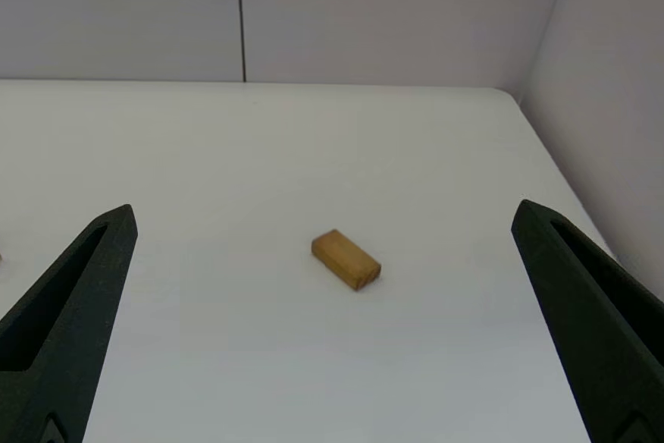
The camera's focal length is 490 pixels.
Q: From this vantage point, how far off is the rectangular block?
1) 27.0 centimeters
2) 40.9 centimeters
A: 2
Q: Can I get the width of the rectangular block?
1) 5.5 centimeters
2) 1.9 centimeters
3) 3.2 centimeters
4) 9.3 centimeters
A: 3
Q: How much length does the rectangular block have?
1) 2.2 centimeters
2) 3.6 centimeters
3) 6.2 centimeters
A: 3
